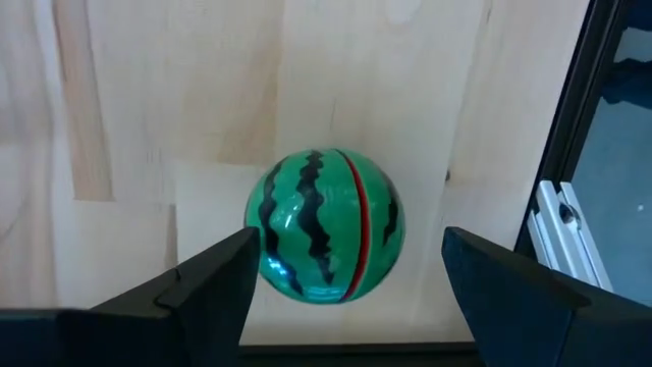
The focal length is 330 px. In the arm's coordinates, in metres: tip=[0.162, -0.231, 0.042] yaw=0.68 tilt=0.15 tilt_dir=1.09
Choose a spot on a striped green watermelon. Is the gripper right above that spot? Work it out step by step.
Striped green watermelon: pixel (324, 208)
Going straight down, the gripper lands at: (357, 240)
Offset right in the picture ~ -0.011 m
Offset up in the picture ~ 0.010 m
Picture right, in the arm's axes = (cos(yaw), sin(yaw)) = (cos(0.68), sin(0.68)) = (0.778, 0.629)
Picture up, in the arm's axes = (-sin(yaw), cos(yaw)) = (-0.629, 0.778)
Move = offset right * picture right + offset up * picture up = -0.011 * (0.778, 0.629) + 0.010 * (-0.629, 0.778) = (-0.015, 0.001) m
Goal = tip + move = (0.162, -0.231) + (-0.015, 0.001) = (0.147, -0.230) m
Distance to move = sqrt((-0.015)**2 + 0.001**2) = 0.015 m
Lined up (within 0.02 m)? 0.015 < 0.02, so yes
